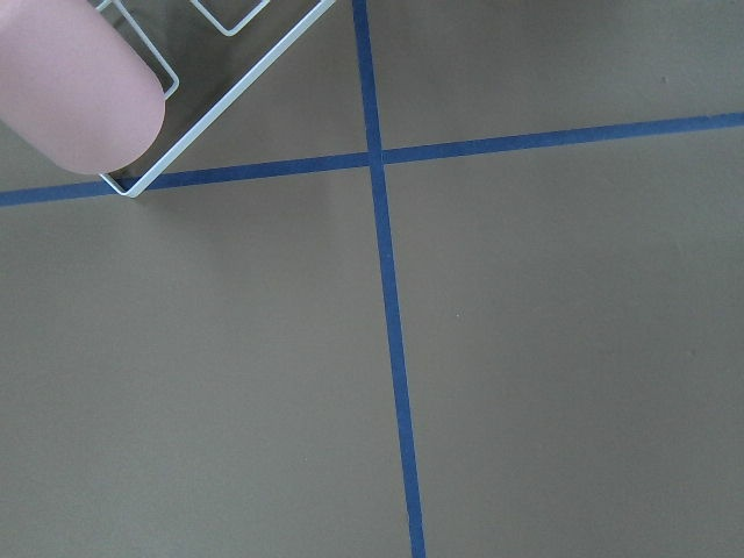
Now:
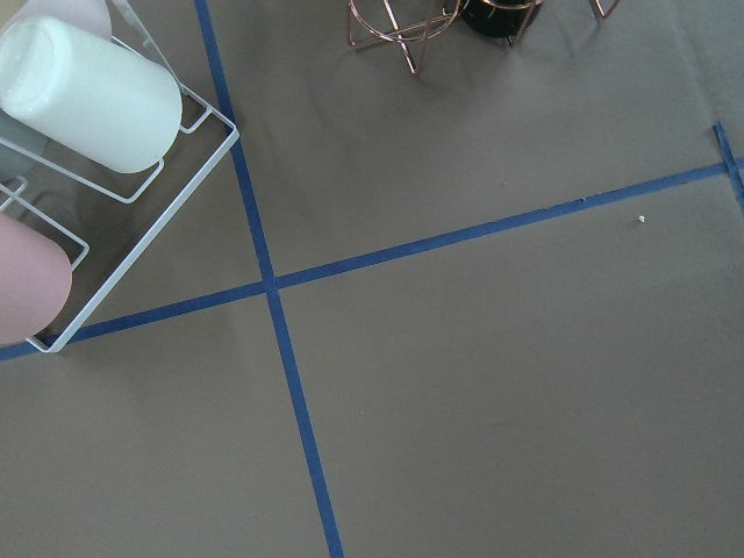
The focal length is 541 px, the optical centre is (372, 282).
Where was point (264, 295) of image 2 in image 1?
[367, 169]
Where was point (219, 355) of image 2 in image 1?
[309, 228]
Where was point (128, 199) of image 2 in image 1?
[229, 31]
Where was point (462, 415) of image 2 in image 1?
[566, 335]
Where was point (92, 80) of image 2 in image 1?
out of view
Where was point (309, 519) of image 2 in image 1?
[384, 416]
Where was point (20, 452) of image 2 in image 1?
[87, 299]
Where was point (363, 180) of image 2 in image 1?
[501, 50]
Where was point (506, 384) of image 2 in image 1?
[621, 310]
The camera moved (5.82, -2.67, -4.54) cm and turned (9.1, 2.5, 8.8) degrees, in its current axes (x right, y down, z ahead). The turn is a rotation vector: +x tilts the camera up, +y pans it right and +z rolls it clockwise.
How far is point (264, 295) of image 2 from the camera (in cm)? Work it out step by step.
Match in image 1: (367, 169)
Lens distortion: small
Corrected for the turn = (367, 169) rotated by (-9.1, -2.5, -8.8) degrees = (333, 260)
Disparity in x = 333 - 264 = 69 px
Pixels from centre = 333 - 372 = -39 px
Depth = (focal length * move right - pixels from centre * move ahead) / disparity = (541 * 5.82 - (-39) * (-4.54)) / 69 = (3148.62 - 177.06) / 69 = 2971.56 / 69 = 43.1 cm
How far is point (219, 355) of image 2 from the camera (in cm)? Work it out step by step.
Match in image 1: (309, 228)
Lens distortion: small
Corrected for the turn = (309, 228) rotated by (-9.1, -2.5, -8.8) degrees = (284, 326)
Disparity in x = 284 - 219 = 65 px
Pixels from centre = 284 - 372 = -88 px
Depth = (focal length * move right - pixels from centre * move ahead) / disparity = (541 * 5.82 - (-88) * (-4.54)) / 65 = (3148.62 - 399.52) / 65 = 2749.1 / 65 = 42.3 cm
